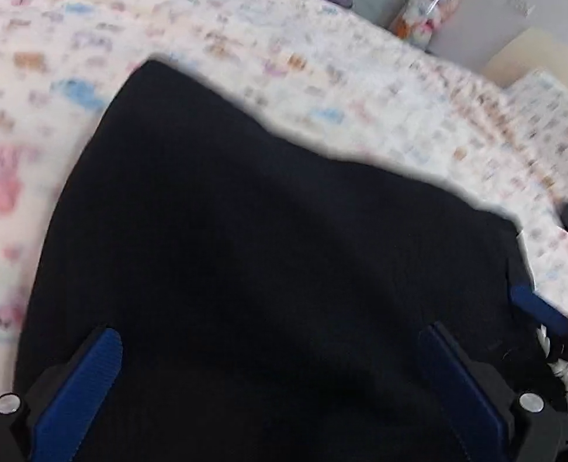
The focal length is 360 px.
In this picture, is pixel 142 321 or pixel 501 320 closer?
pixel 142 321

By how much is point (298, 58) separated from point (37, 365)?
45.0cm

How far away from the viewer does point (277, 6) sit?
76.3 cm

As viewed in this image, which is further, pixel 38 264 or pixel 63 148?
pixel 63 148

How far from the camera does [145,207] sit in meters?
0.14

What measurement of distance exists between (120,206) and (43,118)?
0.365 feet

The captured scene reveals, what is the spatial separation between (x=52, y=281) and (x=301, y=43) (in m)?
0.56

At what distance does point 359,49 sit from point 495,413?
2.865ft

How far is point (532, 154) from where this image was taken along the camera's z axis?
2.788 ft

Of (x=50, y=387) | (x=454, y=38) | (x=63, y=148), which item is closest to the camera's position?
(x=50, y=387)

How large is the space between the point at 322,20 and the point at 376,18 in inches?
55.16

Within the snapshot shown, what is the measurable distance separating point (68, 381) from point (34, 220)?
0.317 feet

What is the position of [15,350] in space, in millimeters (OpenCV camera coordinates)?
(-99, 45, 101)

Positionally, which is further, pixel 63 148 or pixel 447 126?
pixel 447 126

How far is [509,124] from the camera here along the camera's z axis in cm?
92.2

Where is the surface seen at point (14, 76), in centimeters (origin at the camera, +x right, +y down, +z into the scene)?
(-19.5, -11.3, 18.8)

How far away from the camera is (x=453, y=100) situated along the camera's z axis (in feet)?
3.08

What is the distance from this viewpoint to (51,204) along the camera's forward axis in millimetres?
144

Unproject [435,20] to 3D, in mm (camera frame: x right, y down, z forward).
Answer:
(880, -1199, 1668)

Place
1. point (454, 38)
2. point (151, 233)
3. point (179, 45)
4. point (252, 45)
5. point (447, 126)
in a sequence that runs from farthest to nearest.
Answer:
point (454, 38)
point (447, 126)
point (252, 45)
point (179, 45)
point (151, 233)

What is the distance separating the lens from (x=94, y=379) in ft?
0.27

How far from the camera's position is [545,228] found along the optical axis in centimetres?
56.5

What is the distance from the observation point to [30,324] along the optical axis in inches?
3.92
